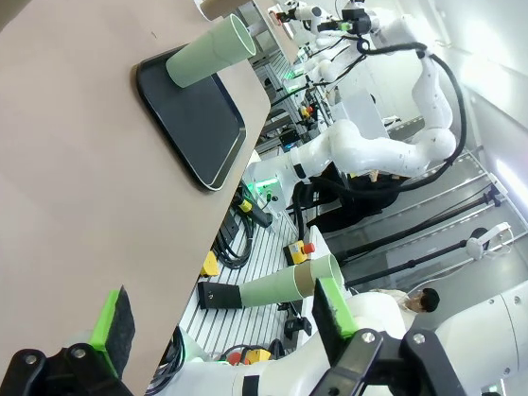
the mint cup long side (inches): 7
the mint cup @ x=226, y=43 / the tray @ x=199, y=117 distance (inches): 7
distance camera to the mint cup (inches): 22
